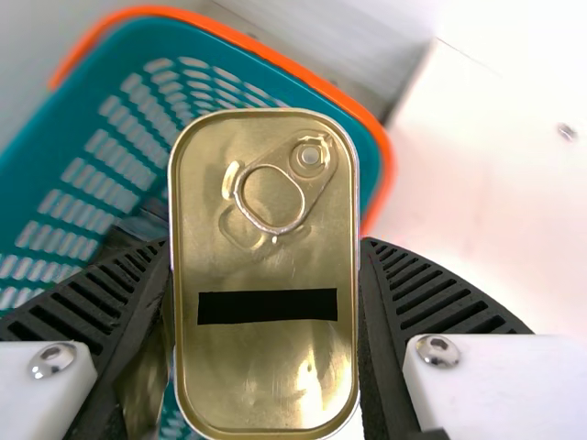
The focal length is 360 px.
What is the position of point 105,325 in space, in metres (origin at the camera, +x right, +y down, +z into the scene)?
(-0.043, 0.025, 0.081)

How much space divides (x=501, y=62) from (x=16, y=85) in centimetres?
49.9

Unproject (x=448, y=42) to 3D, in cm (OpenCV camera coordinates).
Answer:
(16.8, -18.5, 38.3)

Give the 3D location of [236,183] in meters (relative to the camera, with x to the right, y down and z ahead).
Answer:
(-0.017, -0.009, 0.109)

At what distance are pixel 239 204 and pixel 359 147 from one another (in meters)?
0.23

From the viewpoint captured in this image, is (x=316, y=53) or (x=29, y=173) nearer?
(x=29, y=173)

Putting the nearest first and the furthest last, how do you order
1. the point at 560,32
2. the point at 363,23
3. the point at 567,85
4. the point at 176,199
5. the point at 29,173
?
the point at 176,199 → the point at 29,173 → the point at 560,32 → the point at 567,85 → the point at 363,23

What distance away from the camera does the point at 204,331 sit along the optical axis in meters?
0.11

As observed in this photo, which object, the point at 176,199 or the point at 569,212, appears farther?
the point at 569,212

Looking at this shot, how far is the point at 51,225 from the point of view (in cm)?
33.3

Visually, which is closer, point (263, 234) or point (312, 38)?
point (263, 234)

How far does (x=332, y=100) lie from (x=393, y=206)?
0.12 meters

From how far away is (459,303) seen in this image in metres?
0.08

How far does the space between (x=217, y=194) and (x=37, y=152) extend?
0.832 feet

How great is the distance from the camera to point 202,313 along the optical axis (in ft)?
0.35

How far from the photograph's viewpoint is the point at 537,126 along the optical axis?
0.38 m

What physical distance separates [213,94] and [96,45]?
0.442ft

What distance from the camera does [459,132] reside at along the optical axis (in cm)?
36.8

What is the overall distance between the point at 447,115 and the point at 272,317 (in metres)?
0.34

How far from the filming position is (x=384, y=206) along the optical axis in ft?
1.14

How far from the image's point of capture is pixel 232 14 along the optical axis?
51.4 cm

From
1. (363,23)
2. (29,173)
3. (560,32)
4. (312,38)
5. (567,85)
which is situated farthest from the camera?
(312,38)

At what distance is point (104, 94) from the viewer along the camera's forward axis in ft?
1.02
